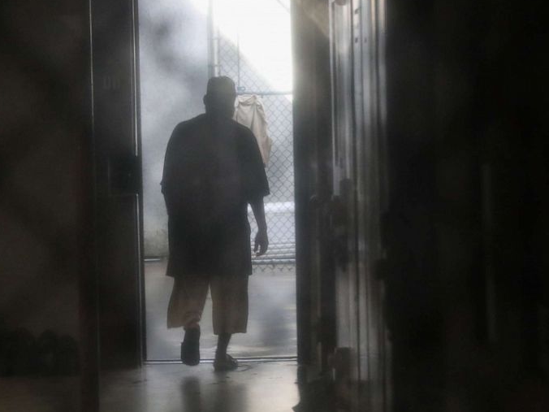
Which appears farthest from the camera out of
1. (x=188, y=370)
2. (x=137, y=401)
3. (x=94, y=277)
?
(x=188, y=370)

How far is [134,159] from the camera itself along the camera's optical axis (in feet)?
11.4

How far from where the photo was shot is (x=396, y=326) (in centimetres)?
147

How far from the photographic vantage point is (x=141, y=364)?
3.66 m

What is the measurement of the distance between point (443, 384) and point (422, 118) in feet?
1.43

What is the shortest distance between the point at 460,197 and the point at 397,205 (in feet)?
0.45

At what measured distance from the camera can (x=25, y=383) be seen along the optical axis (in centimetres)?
329

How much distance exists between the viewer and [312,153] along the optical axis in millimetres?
3273

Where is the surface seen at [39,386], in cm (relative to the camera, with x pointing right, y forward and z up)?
(-87, 325, -67)

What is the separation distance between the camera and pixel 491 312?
153 centimetres

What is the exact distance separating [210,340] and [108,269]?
1.00 m

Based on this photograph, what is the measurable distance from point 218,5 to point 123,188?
96.2 inches

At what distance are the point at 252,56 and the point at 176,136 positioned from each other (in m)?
2.38

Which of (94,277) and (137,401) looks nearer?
(94,277)

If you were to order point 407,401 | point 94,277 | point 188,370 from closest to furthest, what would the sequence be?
point 407,401
point 94,277
point 188,370

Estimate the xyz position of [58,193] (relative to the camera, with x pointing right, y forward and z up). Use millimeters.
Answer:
(-828, 3359, 46)

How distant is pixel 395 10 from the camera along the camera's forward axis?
4.81ft

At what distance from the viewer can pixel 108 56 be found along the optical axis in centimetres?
348

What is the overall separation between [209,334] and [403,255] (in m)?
3.16

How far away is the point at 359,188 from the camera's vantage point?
6.44 ft

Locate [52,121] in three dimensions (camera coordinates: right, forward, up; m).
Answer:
(-0.85, 3.34, 0.32)

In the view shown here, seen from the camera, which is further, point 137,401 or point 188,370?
point 188,370
